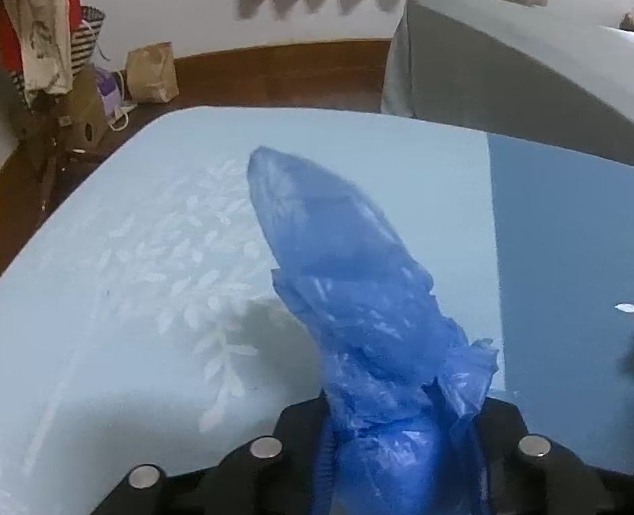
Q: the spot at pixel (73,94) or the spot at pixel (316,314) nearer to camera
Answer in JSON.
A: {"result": "spot at pixel (316,314)"}
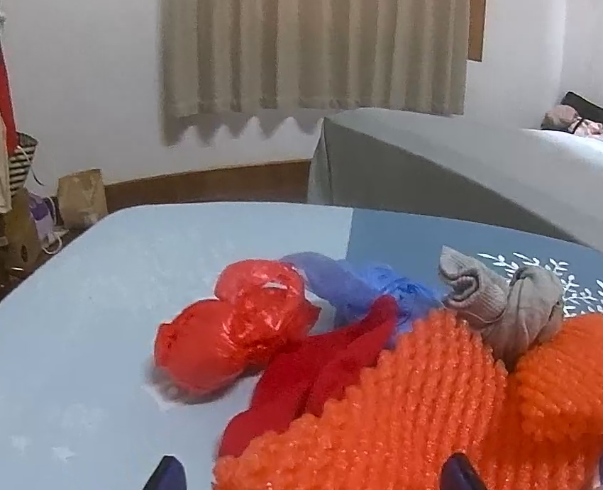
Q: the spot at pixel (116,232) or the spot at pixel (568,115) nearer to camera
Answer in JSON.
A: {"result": "spot at pixel (116,232)"}
